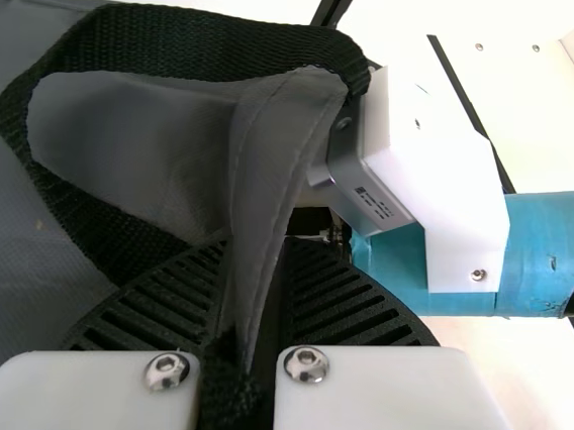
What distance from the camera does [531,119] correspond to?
56.9cm

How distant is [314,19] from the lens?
46.8cm

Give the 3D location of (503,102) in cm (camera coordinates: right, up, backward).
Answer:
(31.2, 16.2, -56.1)

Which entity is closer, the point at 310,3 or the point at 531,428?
the point at 531,428

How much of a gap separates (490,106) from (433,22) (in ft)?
0.465

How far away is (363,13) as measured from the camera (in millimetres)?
482

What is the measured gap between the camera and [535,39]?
2.156 ft

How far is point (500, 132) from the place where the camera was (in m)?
0.534

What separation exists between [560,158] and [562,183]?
42 mm

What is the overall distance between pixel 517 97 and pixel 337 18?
306 mm

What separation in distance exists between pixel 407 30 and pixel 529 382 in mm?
456

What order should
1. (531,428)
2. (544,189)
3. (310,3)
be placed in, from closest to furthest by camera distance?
(531,428) < (310,3) < (544,189)

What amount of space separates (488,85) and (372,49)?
0.192 metres

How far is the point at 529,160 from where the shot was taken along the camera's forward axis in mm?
533

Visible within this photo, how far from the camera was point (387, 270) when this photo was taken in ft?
0.533

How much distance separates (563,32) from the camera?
0.670 m

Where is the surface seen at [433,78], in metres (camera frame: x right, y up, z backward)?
(0.196, 0.184, -0.527)

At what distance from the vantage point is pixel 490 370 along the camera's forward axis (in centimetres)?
39.0

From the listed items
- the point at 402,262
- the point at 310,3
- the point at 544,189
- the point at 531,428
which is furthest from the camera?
the point at 544,189

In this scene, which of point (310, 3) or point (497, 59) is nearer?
point (310, 3)

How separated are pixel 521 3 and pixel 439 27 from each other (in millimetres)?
128

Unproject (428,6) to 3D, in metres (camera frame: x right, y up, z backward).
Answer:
(0.185, 0.272, -0.507)
